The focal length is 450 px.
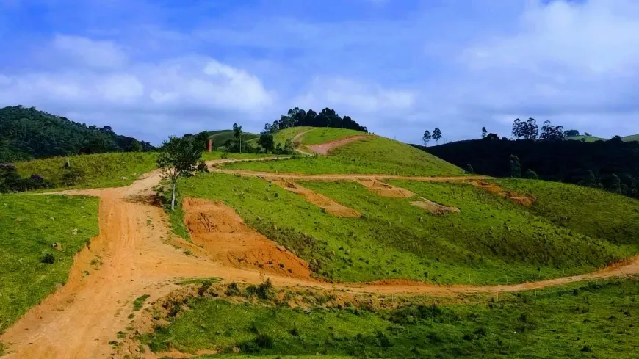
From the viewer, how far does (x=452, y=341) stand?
84.6 ft

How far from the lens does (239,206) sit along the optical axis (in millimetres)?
41312

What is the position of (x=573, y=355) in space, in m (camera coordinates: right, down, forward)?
(13.43, 9.30, 23.73)

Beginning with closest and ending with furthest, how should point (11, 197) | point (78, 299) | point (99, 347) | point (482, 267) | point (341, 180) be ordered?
1. point (99, 347)
2. point (78, 299)
3. point (11, 197)
4. point (482, 267)
5. point (341, 180)

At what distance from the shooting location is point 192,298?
923 inches

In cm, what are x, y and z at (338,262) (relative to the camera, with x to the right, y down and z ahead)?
(157, 669, 3628)

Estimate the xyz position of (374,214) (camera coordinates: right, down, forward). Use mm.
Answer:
(6281, 3962, 51625)

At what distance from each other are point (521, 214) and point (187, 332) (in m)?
54.4

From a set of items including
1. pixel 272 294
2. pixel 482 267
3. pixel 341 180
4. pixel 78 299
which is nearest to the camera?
pixel 78 299

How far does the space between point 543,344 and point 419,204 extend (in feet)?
110

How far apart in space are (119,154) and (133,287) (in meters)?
43.3

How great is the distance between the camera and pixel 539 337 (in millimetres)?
27391

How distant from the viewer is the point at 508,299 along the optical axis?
36219 mm

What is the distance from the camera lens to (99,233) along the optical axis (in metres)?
30.7

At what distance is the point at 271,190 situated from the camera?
167ft

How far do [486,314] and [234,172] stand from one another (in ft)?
120

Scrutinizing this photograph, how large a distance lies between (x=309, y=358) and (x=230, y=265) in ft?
44.0

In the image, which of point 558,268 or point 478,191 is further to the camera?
point 478,191

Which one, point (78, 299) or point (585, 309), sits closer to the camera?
point (78, 299)

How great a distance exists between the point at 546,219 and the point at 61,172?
208 ft

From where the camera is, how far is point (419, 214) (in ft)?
181

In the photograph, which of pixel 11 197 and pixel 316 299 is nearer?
pixel 316 299

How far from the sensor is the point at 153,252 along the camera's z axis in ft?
98.1
